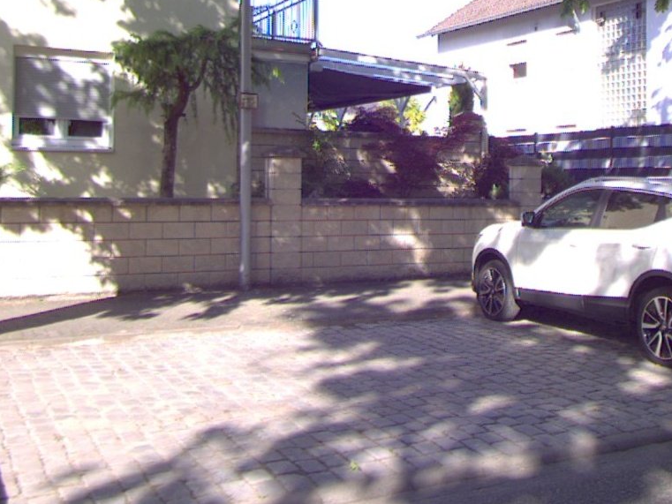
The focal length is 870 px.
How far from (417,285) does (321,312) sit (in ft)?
7.05

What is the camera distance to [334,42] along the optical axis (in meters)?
14.8

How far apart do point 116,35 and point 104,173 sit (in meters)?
2.01

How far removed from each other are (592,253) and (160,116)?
23.9ft

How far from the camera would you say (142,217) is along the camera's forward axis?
35.5ft

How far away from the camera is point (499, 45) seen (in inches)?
1118

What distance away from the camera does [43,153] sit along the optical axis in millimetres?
12859

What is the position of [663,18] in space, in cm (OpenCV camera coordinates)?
(875, -595, 2221)

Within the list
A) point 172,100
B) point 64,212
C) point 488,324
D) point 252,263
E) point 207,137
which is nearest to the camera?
point 488,324

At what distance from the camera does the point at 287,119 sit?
48.4ft

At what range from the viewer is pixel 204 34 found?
40.5 ft

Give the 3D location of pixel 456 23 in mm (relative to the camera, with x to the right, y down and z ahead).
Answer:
(4352, -7907, 30487)

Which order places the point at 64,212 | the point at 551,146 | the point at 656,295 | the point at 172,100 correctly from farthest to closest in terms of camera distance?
the point at 551,146
the point at 172,100
the point at 64,212
the point at 656,295

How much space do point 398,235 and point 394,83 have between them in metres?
5.34

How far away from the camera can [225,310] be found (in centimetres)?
936

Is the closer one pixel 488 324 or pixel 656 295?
pixel 656 295

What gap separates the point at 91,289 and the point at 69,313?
1.50 metres

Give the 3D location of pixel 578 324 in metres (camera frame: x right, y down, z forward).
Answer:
(2.56, 0.73, 9.10)

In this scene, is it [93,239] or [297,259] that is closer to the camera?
[93,239]

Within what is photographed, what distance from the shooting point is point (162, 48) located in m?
11.7

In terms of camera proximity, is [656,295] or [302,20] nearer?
[656,295]

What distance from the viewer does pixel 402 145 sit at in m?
14.1

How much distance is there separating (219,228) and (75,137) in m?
3.43
